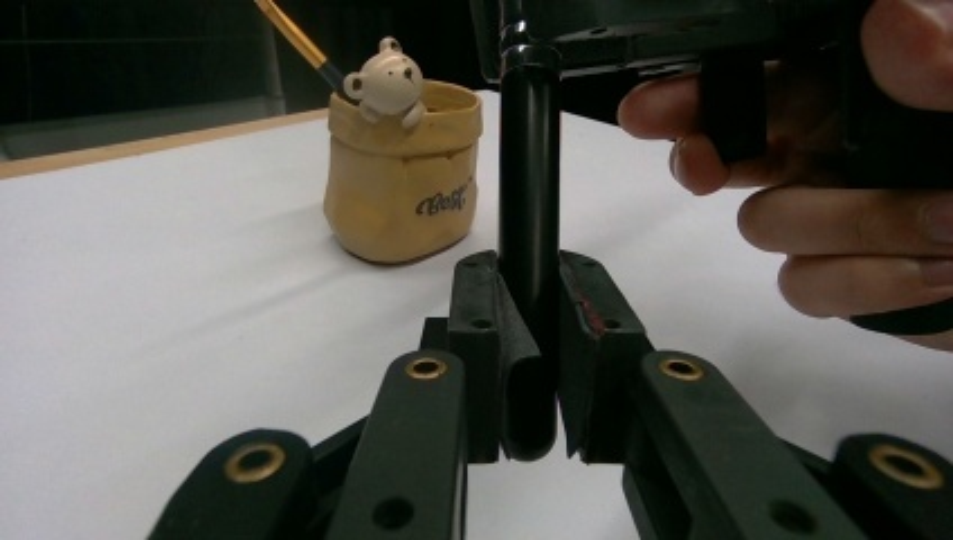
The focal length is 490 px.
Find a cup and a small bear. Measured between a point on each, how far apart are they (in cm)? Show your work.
Cup: at (401, 192), depth ≈ 23.2 cm
Small bear: at (385, 77), depth ≈ 19.9 cm
Offset in the image plane ≈ 4.2 cm
Depth offset = 23.2 - 19.9 = 3.3 cm
Straight-line distance = √(offset in the image plane² + depth offset²) = √(4.2² + 3.3²) = 5.3 cm
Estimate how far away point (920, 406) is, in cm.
19.8
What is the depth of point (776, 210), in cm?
14.3
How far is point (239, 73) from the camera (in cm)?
156.6
